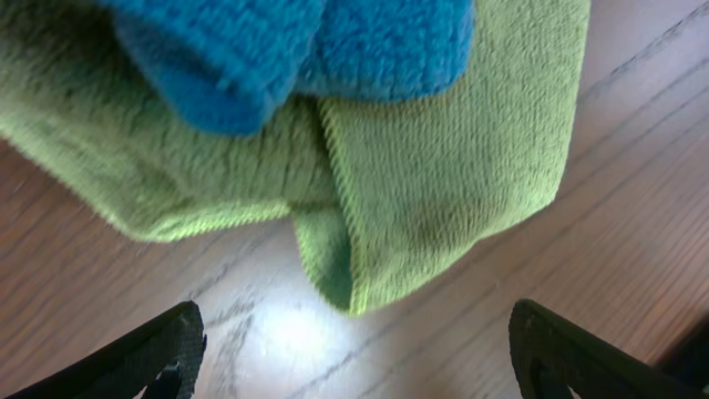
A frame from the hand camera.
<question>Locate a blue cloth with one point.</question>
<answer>(299, 44)</answer>
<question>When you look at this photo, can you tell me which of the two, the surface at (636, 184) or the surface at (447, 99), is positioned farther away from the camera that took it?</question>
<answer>The surface at (636, 184)</answer>
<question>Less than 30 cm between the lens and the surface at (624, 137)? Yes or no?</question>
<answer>Yes</answer>
